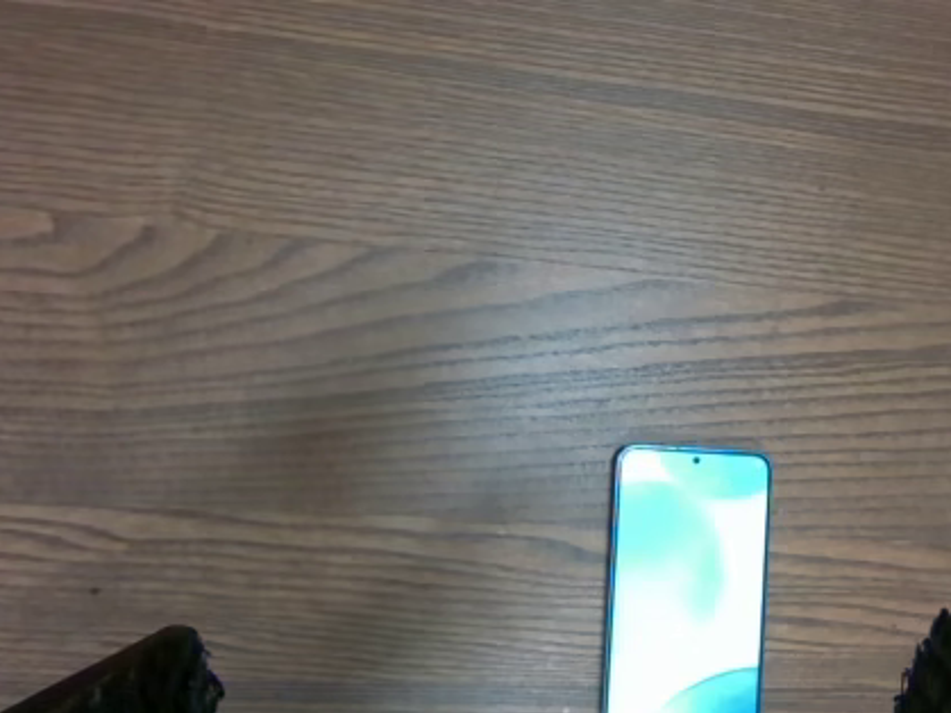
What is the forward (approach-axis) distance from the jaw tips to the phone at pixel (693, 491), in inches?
9
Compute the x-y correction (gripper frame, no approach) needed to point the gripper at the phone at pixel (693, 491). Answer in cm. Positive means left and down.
(-6, 11)
